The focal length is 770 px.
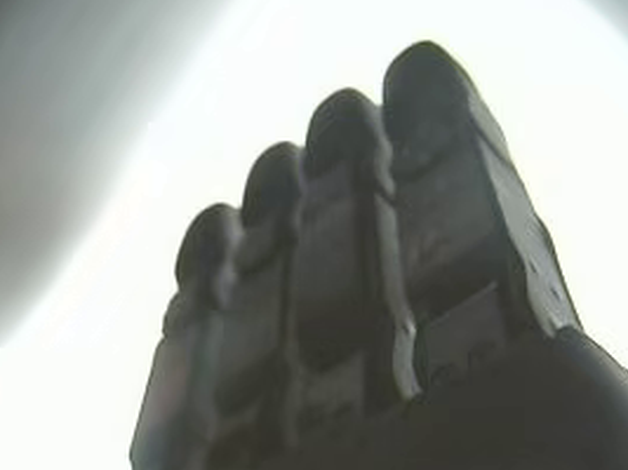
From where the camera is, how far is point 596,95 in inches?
13.93

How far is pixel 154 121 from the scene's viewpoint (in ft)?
1.22

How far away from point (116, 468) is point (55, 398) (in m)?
0.05

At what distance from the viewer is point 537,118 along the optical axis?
0.36 metres

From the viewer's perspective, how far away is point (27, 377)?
1.319 feet

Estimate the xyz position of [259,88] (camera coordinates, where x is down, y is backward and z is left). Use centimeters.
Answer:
(-6.6, -36.6, 2.6)

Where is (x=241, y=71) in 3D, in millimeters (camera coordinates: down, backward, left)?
(-73, -364, 34)

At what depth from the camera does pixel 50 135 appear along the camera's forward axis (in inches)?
14.80

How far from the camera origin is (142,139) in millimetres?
374

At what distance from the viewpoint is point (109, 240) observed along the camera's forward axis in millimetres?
387

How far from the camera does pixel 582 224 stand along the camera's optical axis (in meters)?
0.36

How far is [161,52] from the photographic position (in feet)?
1.19

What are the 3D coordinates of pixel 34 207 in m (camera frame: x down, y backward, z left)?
(-0.015, -0.386, 0.143)
